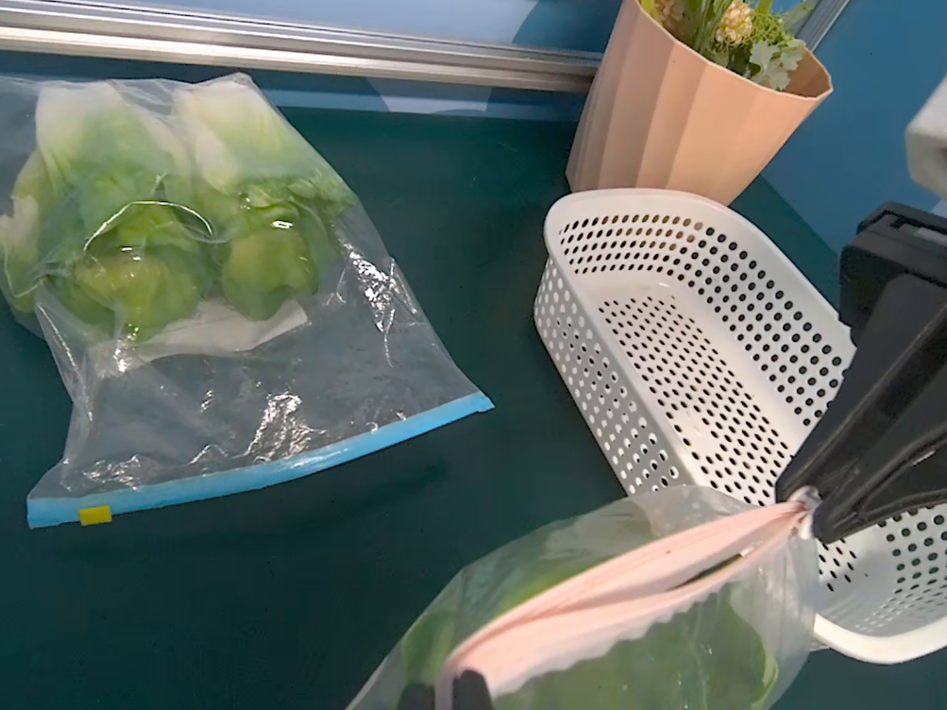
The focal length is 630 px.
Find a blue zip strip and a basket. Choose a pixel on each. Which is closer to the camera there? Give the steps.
Blue zip strip: at (56, 509), depth ≈ 30.1 cm
Basket: at (698, 344), depth ≈ 55.3 cm
Depths: 30.1 < 55.3
Closer to the camera: blue zip strip
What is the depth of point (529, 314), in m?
0.516
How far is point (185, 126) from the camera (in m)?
0.390
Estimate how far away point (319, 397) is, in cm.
36.0
